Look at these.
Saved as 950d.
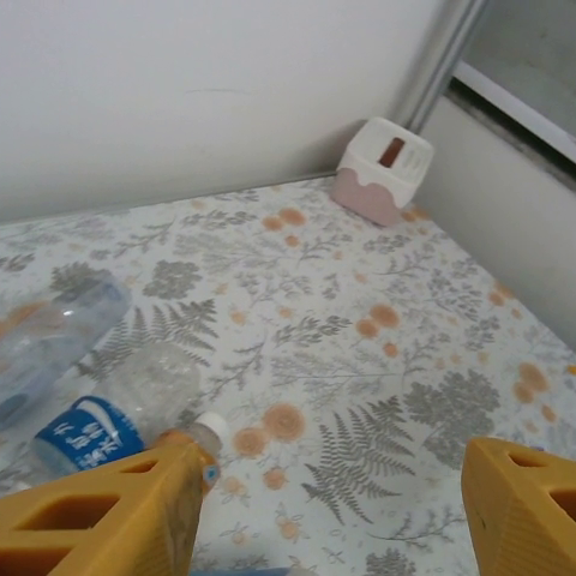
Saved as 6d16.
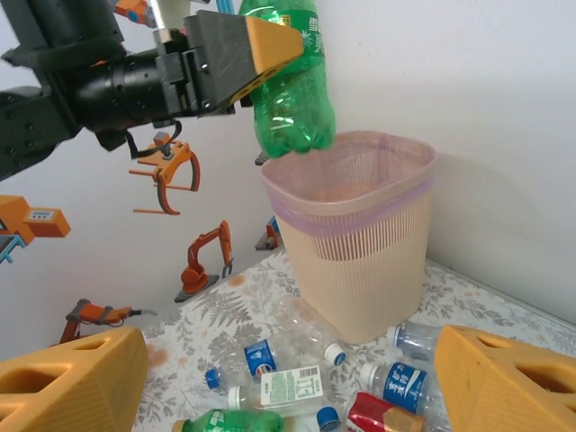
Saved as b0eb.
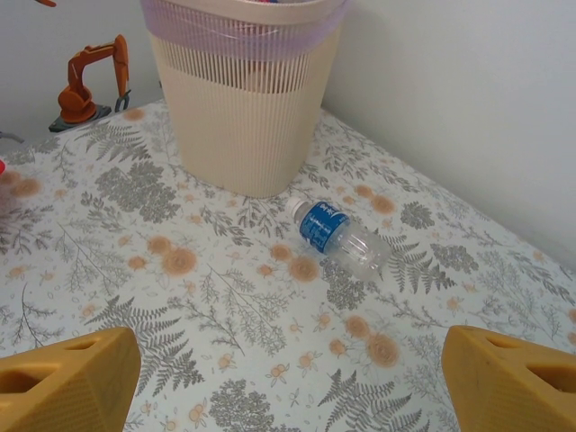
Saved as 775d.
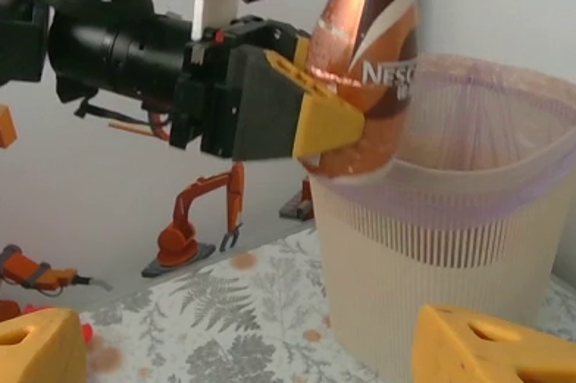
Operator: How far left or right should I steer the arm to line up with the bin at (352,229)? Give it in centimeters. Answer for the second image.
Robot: right 8.7
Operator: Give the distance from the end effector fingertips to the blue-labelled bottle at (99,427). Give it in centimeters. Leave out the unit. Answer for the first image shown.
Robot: 29.0
